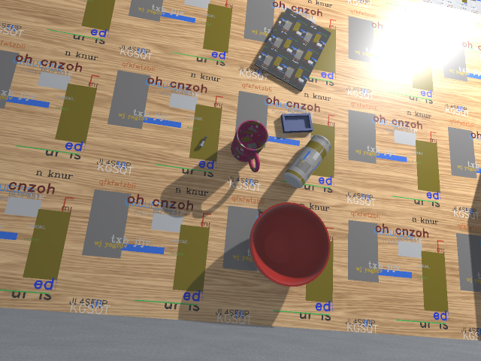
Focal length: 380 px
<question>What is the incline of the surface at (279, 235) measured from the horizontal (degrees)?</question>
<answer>1°</answer>
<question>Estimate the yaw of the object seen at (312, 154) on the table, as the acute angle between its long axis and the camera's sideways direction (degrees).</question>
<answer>52°</answer>
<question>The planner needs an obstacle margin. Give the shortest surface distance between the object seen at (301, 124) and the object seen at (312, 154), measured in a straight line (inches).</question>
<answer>0.9 inches</answer>
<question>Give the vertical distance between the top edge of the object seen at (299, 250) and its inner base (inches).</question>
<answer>3.2 inches</answer>
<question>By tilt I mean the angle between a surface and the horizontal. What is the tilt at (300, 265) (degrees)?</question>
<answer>45°</answer>
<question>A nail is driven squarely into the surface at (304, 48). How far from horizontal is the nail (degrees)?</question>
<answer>90°</answer>
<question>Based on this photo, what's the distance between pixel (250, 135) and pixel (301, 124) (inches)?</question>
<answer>5.6 inches</answer>
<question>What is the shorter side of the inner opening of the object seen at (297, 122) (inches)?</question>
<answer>1.4 inches</answer>
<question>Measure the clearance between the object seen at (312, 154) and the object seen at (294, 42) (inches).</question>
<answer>5.3 inches</answer>
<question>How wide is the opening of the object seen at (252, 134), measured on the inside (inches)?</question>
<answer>2.6 inches</answer>
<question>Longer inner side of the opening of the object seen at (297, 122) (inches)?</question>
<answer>2.5 inches</answer>
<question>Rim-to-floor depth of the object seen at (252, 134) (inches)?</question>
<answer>3.3 inches</answer>
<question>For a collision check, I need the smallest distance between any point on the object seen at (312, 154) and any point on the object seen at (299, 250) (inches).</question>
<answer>2.5 inches</answer>
